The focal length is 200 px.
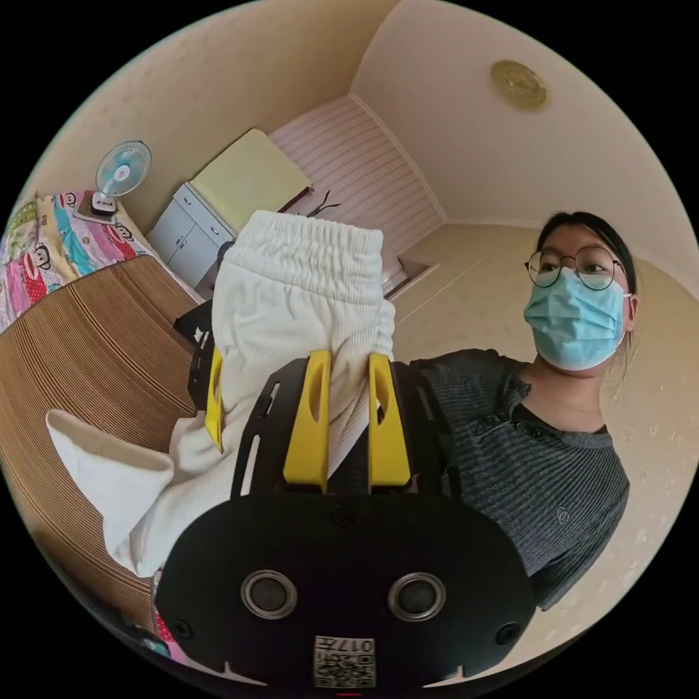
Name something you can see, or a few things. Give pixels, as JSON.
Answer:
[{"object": "white long pants", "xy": [291, 306]}]

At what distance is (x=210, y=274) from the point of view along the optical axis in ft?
6.592
